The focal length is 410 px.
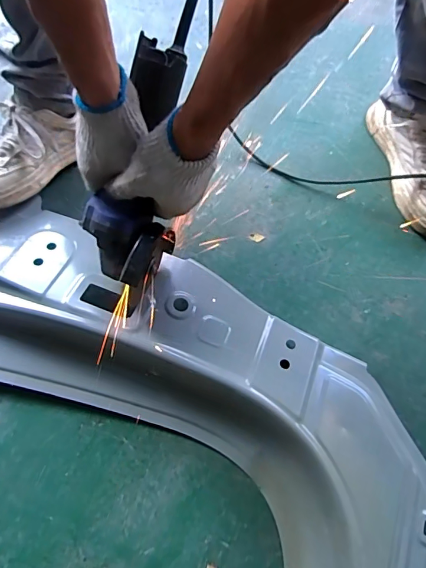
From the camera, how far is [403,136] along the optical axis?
2.159 feet

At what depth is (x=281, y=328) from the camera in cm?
54.6

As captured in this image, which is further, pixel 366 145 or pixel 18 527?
pixel 366 145

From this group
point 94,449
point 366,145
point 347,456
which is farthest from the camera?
point 366,145

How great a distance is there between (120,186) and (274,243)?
294mm

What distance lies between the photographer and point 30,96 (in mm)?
570

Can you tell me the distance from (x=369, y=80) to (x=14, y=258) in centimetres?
71.7

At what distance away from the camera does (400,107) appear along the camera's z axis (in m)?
0.632

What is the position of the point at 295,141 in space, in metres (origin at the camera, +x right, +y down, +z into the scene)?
(0.146, -0.249, 0.726)

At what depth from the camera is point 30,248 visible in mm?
563

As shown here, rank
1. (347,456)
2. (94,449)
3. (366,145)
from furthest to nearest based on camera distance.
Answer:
(366,145), (94,449), (347,456)

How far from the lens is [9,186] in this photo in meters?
0.578

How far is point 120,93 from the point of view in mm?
393

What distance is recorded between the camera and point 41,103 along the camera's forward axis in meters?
0.577

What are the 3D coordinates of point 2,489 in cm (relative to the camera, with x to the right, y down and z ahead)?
(-26.1, 25.4, 51.3)

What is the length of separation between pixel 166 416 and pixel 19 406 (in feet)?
0.639

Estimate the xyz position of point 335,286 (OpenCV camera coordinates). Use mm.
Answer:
(185, 3, 621)

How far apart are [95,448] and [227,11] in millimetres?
495

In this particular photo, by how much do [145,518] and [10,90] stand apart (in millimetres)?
738

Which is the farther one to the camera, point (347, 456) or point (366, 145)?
point (366, 145)

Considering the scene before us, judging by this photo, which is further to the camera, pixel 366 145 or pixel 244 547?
pixel 366 145

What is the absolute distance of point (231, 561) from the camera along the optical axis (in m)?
0.490

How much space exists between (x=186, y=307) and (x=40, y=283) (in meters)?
0.191
